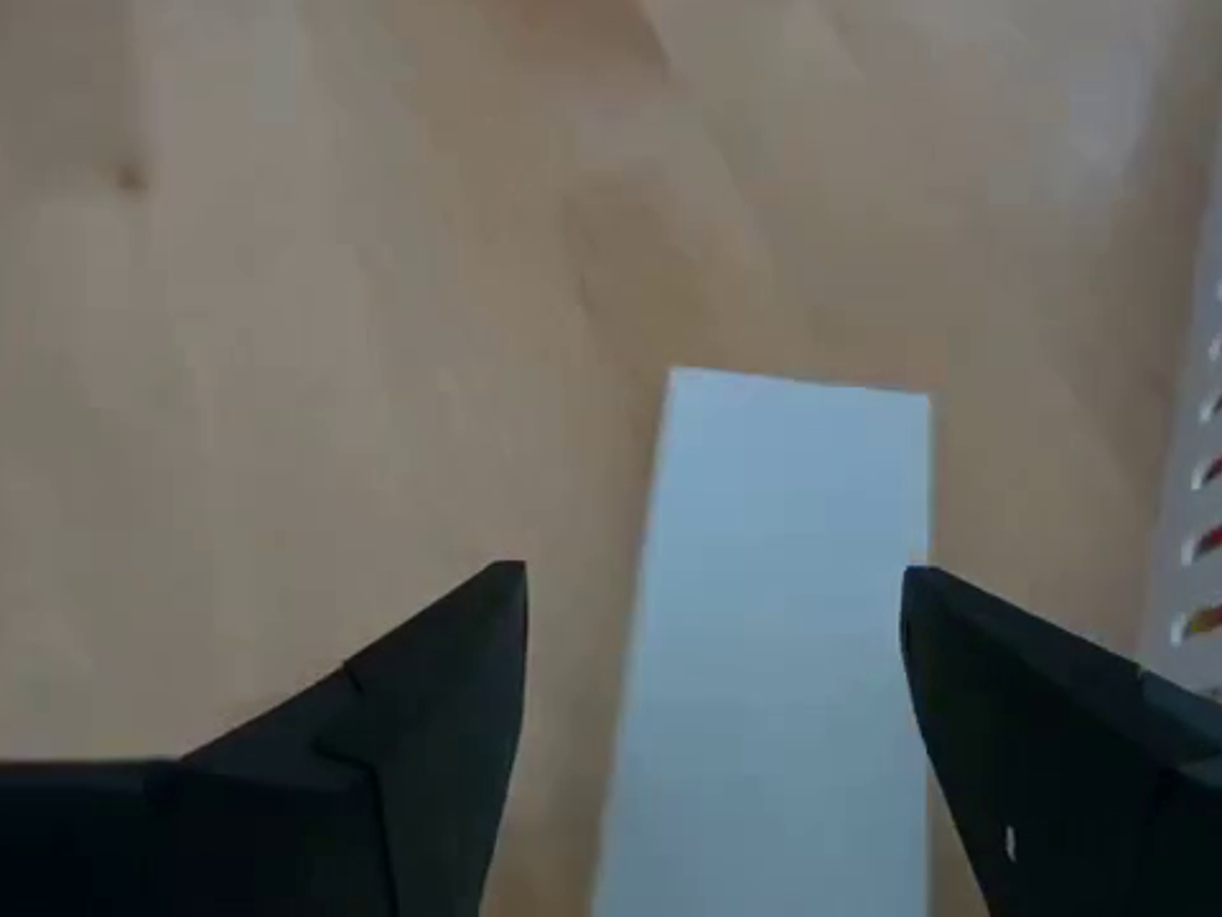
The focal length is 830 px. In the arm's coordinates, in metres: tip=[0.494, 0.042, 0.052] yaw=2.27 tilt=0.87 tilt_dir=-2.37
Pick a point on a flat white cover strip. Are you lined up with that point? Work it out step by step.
Flat white cover strip: at (787, 612)
Where the gripper would land, going straight down: (709, 680)
Offset right in the picture ≈ 0.015 m
Offset up in the picture ≈ 0.012 m
Picture right, in the arm's axes = (cos(yaw), sin(yaw)) = (cos(2.27), sin(2.27)) = (-0.644, 0.765)
Picture up, in the arm's axes = (-sin(yaw), cos(yaw)) = (-0.765, -0.644)
Move = offset right · picture right + offset up · picture up = 0.015 · (-0.644, 0.765) + 0.012 · (-0.765, -0.644) = (-0.019, 0.004) m
New position = tip + move = (0.494, 0.042) + (-0.019, 0.004) = (0.475, 0.046) m
Distance to move = √((-0.019)² + 0.004²) = 0.019 m
Lined up (within 0.02 m)? 0.019 < 0.02, so yes
